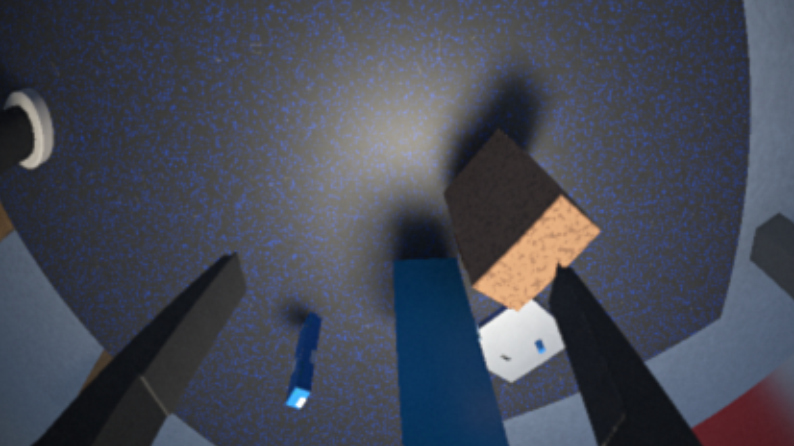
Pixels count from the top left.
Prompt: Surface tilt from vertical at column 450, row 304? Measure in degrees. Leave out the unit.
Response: 0

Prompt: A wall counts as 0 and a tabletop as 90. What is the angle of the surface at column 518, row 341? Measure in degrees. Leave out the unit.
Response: 90

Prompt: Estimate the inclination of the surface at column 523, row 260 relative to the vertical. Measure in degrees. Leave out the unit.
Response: 90

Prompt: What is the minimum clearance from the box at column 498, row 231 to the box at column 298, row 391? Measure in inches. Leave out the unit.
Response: 7.7

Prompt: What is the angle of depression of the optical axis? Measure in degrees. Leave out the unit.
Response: 60

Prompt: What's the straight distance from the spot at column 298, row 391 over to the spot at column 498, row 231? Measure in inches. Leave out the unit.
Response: 9.1

